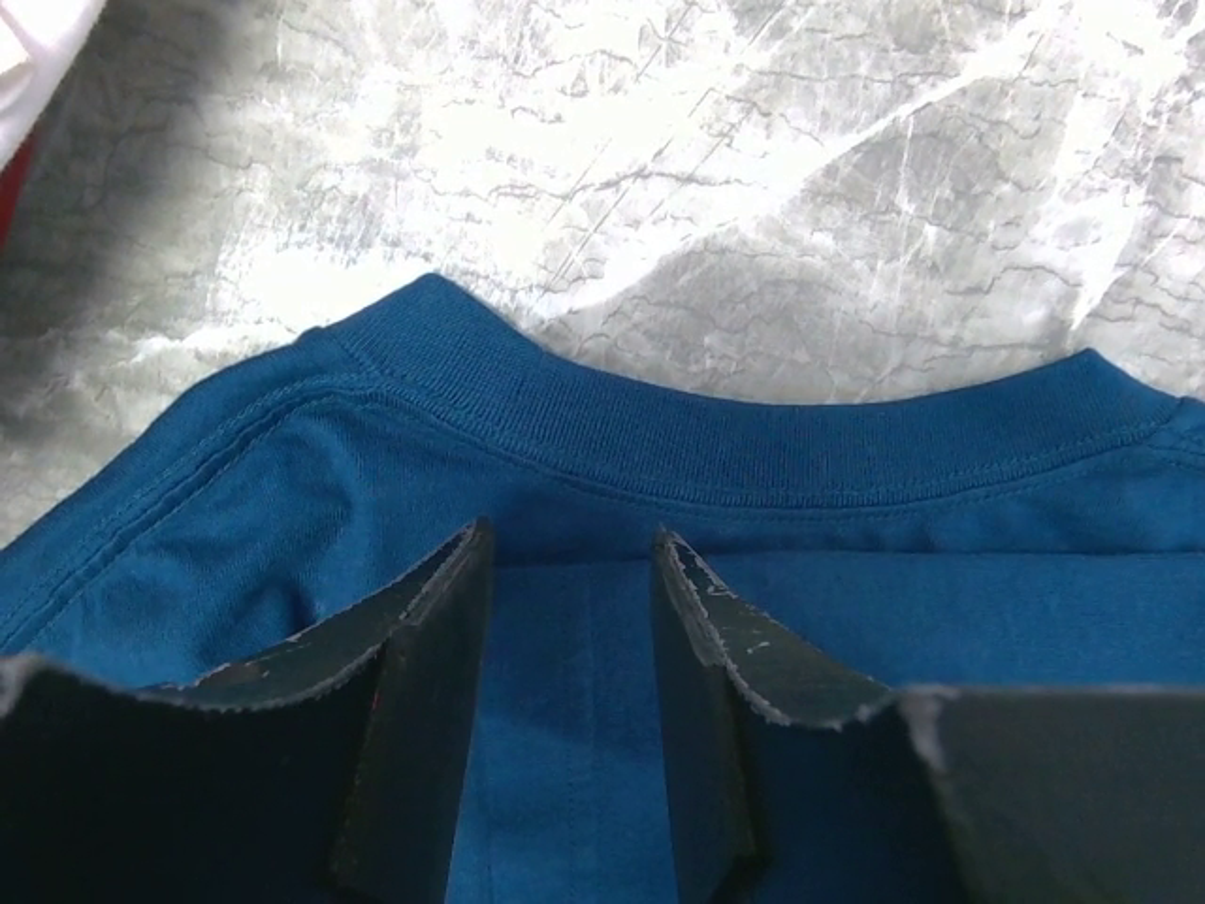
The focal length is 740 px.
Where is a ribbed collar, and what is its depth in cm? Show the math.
Pixel: (592, 424)
Endpoints: (367, 366), (1104, 451)
Size in pixels = sqrt((1104 - 367)^2 + (451 - 366)^2) = 742 px
Real size: about 15.8 cm
Distance = focal length * real size / size in pixels = 740 * 15.8 / 742 = 15.8 cm
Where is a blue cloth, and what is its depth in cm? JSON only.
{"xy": [1002, 532], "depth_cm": 16.5}
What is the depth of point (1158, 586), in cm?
16.4
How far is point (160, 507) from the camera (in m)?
0.146
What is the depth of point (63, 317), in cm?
15.1
